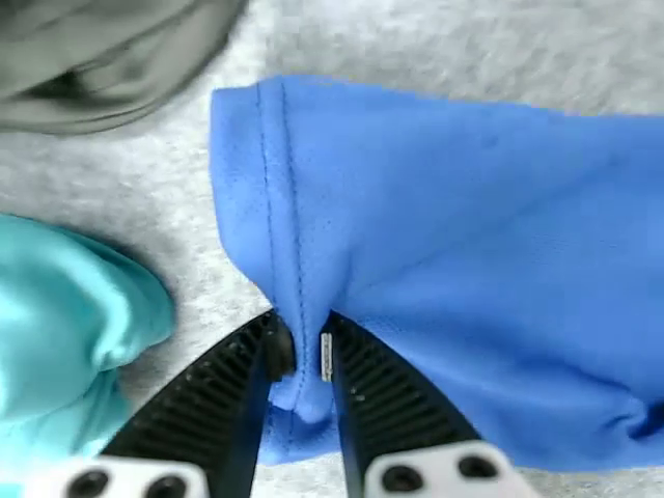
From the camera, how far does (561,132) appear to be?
0.459ft

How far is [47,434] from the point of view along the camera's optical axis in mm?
145

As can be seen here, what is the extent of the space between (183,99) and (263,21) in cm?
3.3

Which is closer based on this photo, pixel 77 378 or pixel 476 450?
pixel 476 450

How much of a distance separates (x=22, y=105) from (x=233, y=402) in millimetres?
106

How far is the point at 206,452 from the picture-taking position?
80 mm

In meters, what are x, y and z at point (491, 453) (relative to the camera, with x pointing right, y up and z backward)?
(0.028, -0.034, -0.076)

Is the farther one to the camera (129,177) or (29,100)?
(129,177)

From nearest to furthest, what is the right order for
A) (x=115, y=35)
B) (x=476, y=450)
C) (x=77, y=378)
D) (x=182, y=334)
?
(x=476, y=450)
(x=115, y=35)
(x=77, y=378)
(x=182, y=334)

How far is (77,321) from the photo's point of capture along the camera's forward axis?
0.465 ft

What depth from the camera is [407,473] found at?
74mm

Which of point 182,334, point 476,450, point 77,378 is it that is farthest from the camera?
point 182,334

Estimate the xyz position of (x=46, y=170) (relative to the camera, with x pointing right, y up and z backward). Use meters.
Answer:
(-0.089, 0.024, -0.155)

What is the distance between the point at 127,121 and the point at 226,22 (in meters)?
0.04

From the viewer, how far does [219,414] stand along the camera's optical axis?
0.09 meters

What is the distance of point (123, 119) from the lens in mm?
141

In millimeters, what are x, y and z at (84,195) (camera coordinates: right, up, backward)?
(-79, 16, -159)

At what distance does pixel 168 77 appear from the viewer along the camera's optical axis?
5.26 inches

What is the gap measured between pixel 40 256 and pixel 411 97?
0.382ft

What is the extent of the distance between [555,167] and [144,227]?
13.4 cm

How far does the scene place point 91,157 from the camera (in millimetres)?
153

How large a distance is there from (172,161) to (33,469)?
10.5cm
